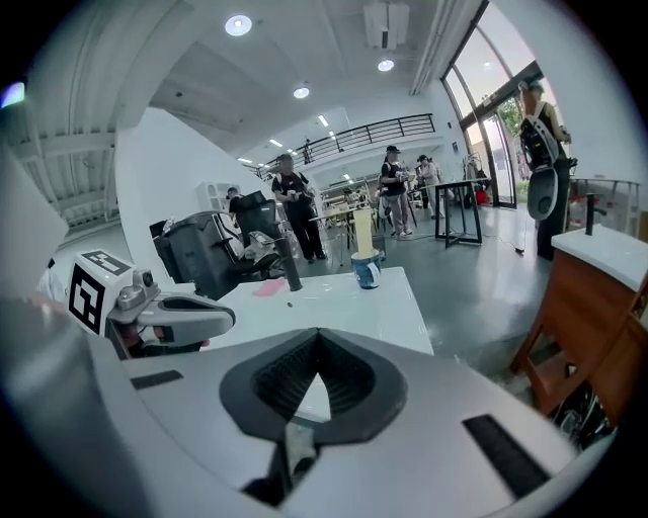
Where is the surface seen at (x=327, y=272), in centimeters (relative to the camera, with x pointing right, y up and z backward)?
(5.1, -19.9, -181.2)

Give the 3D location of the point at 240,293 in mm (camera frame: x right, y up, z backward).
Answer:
(-342, -157, -579)

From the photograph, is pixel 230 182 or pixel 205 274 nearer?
pixel 205 274

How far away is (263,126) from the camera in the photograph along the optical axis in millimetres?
5106

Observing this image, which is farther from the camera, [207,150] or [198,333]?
[207,150]

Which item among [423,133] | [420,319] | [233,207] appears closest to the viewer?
[420,319]

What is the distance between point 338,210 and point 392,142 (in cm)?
519.6

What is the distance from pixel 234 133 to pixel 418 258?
816.0cm

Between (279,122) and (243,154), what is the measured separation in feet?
7.45

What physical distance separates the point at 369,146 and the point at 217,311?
6354 millimetres

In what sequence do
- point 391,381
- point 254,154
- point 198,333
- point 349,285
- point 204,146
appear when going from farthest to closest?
point 254,154 > point 204,146 > point 349,285 > point 198,333 > point 391,381

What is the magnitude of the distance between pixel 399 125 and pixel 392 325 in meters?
6.90

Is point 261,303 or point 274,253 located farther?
point 274,253

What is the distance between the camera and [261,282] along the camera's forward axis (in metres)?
0.62

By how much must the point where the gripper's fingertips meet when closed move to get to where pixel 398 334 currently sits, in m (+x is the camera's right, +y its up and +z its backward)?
(0.133, -0.079, -0.119)

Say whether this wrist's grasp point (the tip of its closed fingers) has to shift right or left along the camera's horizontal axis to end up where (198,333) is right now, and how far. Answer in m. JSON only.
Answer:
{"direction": "left", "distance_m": 0.128}

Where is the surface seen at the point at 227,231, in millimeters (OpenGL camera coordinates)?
(-1070, 277, -1538)

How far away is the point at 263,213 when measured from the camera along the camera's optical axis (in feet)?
5.37

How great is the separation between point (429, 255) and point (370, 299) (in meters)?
1.58

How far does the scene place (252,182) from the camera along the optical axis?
3.81 m

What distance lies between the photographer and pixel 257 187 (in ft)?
13.14

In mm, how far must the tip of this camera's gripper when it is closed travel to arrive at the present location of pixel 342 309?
249

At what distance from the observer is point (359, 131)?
4876 millimetres

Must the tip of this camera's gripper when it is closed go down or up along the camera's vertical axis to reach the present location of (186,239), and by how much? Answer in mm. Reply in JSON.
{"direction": "up", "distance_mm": 212}

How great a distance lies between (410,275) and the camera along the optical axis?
126.4cm

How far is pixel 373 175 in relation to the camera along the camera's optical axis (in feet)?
19.66

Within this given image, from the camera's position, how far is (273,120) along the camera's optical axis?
16.152 ft
